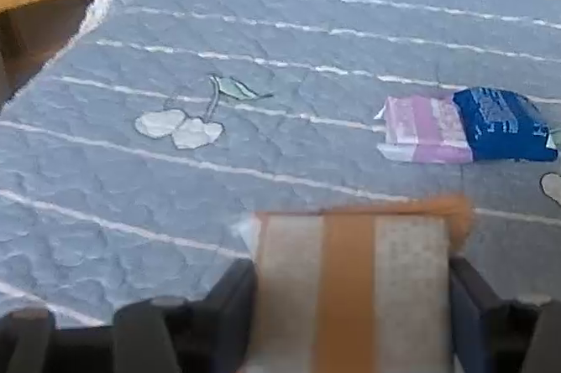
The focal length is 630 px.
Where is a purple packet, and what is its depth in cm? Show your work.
Location: (425, 132)
Edges: (384, 129), (463, 129)
Size in the image = 463 - 384 = 79 px
Physical size ≈ 4.8 cm
Depth = focal length * physical size / size in the image = 630 * 4.8 / 79 = 38.3 cm
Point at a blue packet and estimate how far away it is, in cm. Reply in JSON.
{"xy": [505, 123], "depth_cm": 36.8}
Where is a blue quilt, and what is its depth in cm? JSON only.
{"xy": [274, 77], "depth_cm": 45.0}
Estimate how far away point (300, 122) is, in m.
0.41
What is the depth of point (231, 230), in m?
0.33
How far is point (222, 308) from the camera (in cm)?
10.9
